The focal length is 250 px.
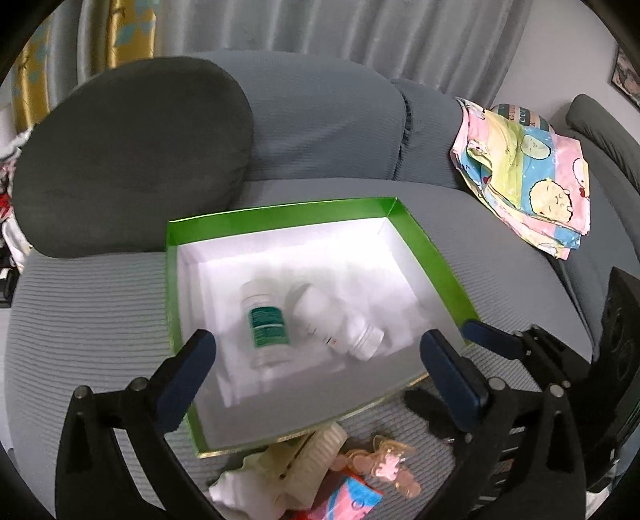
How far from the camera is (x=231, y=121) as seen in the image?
8.57 inches

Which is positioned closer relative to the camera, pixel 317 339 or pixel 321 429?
pixel 321 429

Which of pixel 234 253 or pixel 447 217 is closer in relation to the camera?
pixel 234 253

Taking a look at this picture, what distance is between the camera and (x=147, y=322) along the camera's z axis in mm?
196

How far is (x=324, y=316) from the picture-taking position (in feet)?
0.668

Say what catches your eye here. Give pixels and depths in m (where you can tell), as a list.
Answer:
- folded cartoon-print cloth (527, 175)
- dark cushion (127, 156): 0.186 m
- white comb (316, 451): 0.136 m
- plain white bottle (336, 324): 0.203 m
- green-rimmed box (428, 255): 0.258 m
- green label (266, 324): 0.192 m

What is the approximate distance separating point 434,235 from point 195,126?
38.3cm

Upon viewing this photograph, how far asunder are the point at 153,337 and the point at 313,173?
377 millimetres

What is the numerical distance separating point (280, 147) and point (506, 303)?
0.471m

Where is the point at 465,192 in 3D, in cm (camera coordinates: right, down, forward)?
(37.8, -18.3, 54.9)

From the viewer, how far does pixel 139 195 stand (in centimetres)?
19.8

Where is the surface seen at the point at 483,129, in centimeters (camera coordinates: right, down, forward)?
(41.0, -33.5, 45.6)

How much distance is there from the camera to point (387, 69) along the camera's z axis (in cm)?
68.4

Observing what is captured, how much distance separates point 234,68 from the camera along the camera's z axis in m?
0.288

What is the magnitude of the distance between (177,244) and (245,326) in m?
0.105

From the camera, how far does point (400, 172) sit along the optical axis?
0.501 m

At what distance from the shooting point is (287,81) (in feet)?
1.074

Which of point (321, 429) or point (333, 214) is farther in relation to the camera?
point (333, 214)
